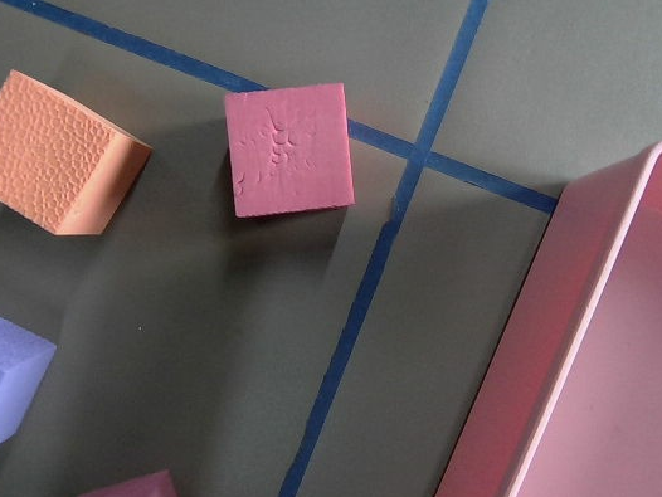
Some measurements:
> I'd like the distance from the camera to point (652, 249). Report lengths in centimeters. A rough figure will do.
35
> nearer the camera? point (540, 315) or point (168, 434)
point (540, 315)
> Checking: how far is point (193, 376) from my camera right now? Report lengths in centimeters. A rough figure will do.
36
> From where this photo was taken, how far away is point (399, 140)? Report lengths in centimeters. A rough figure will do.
35
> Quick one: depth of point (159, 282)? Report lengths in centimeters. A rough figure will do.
35
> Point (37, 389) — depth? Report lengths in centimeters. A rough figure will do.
35
